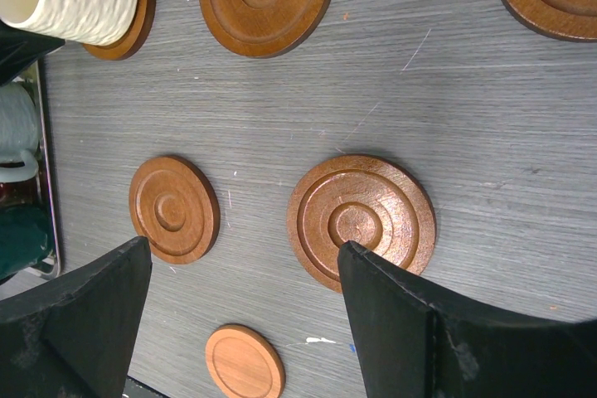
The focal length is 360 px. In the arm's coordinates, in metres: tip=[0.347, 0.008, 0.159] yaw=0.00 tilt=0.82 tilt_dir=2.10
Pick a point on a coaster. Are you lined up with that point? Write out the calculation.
Coaster: at (359, 202)
Where the gripper would land, going straight down: (335, 195)
Gap right in the picture: about 0.018 m
Gap up in the picture: about -0.004 m
Picture right, in the arm's axes = (cos(yaw), sin(yaw)) = (cos(0.00), sin(0.00)) = (1.000, 0.000)
Picture up, in the arm's axes = (-sin(yaw), cos(yaw)) = (0.000, 1.000)
Move = gap right * picture right + gap up * picture up = 0.018 * (1.000, 0.000) + (-0.004) * (0.000, 1.000) = (0.018, -0.004) m
New position = tip + move = (0.347, 0.008) + (0.018, -0.004) = (0.365, 0.004) m
Distance to move = sqrt(0.018^2 + (-0.004)^2) = 0.018 m
Lined up (within 0.02 m)? 0.018 < 0.02, so yes
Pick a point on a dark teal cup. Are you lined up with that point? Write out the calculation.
Dark teal cup: at (0, 236)
Where the gripper would land, going straight down: (335, 195)
Gap right in the picture: about -0.385 m
Gap up in the picture: about -0.073 m
Picture right, in the arm's axes = (cos(yaw), sin(yaw)) = (cos(0.00), sin(0.00)) = (1.000, 0.000)
Picture up, in the arm's axes = (-sin(yaw), cos(yaw)) = (0.000, 1.000)
Move = gap right * picture right + gap up * picture up = -0.385 * (1.000, 0.000) + (-0.073) * (0.000, 1.000) = (-0.385, -0.073) m
New position = tip + move = (0.347, 0.008) + (-0.385, -0.073) = (-0.038, -0.065) m
Distance to move = sqrt((-0.385)^2 + (-0.073)^2) = 0.392 m
Lined up (within 0.02 m)? 0.392 >= 0.02, so no
